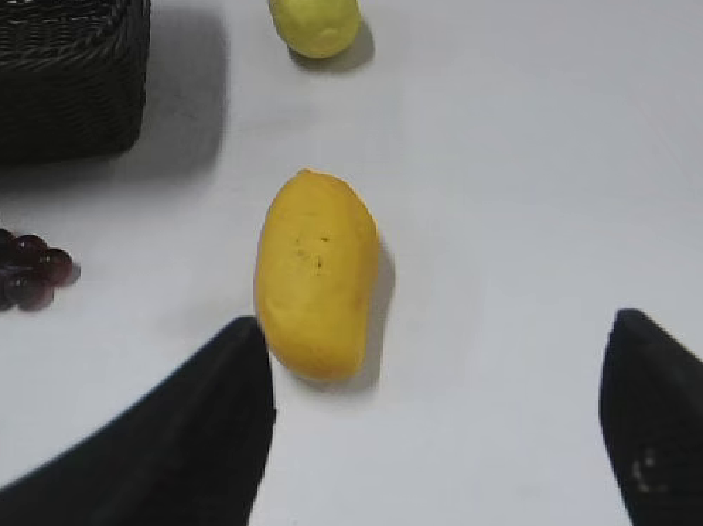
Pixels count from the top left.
which one closer to gripper, the mango located at (x=317, y=275) or the lemon located at (x=314, y=3)?
Answer: mango
